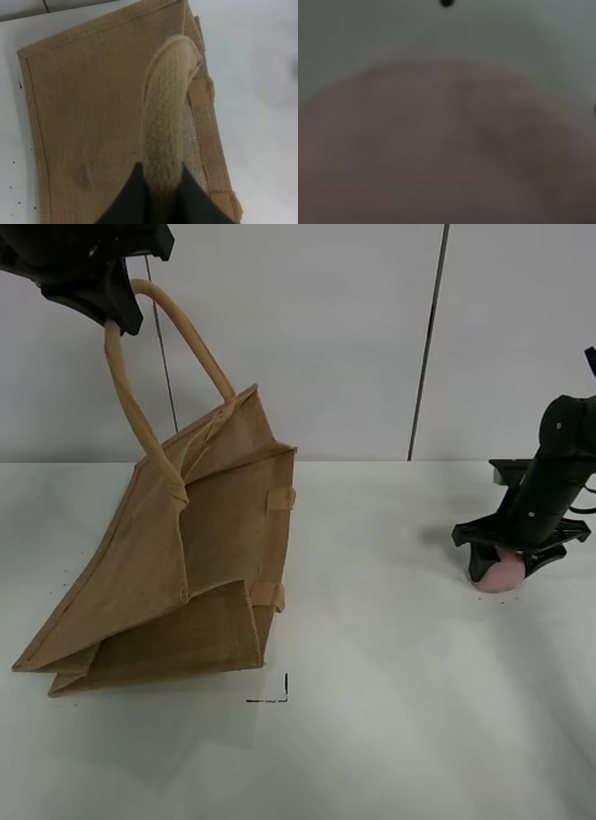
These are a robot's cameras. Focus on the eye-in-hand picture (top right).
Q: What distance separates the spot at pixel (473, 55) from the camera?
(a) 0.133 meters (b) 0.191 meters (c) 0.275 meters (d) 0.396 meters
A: (a) 0.133 meters
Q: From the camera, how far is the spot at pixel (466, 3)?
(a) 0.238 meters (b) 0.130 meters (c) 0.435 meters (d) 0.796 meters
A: (b) 0.130 meters
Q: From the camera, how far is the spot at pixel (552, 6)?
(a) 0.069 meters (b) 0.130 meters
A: (b) 0.130 meters
